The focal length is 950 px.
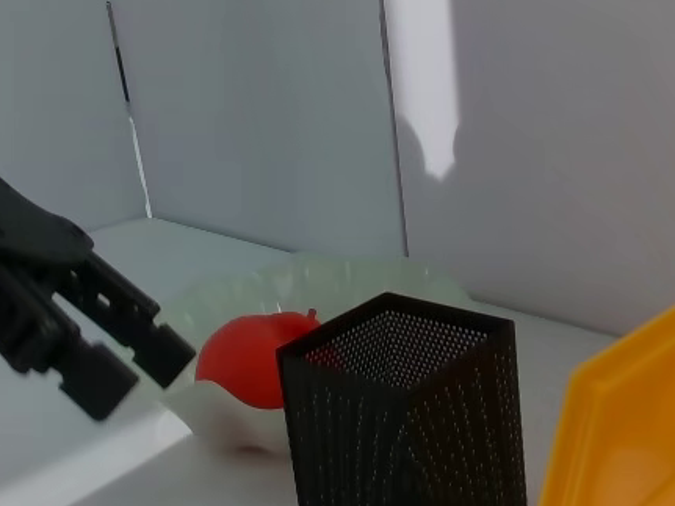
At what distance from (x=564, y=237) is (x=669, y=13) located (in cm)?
16.4

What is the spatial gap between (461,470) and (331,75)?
0.443 m

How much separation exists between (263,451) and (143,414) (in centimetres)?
10.0

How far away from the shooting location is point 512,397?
396 mm

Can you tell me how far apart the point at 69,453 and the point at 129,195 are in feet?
1.688

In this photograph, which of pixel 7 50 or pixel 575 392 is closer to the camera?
pixel 575 392

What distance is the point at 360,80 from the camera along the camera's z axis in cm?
72.9

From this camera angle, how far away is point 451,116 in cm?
67.1

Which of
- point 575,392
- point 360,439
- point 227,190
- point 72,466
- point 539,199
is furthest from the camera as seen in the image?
point 227,190

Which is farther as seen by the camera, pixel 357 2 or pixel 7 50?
pixel 7 50

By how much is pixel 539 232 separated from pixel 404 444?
0.321 meters

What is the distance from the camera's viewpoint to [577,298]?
63.8cm

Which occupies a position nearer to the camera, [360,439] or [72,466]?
[360,439]

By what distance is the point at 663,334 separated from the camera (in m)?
0.346

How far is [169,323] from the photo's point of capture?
2.046 ft

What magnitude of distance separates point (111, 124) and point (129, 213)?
0.328 feet

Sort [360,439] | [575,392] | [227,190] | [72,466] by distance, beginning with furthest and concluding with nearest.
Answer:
[227,190]
[72,466]
[360,439]
[575,392]

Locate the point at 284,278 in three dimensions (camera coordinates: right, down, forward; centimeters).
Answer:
(-3.7, 1.7, 65.9)

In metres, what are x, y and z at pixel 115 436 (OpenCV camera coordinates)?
(-0.134, 0.110, 0.576)

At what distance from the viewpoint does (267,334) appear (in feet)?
1.728

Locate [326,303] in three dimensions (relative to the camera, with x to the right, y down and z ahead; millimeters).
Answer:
(-7, 34, 647)

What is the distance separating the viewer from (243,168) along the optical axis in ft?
2.898

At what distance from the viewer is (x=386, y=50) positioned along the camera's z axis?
0.698m
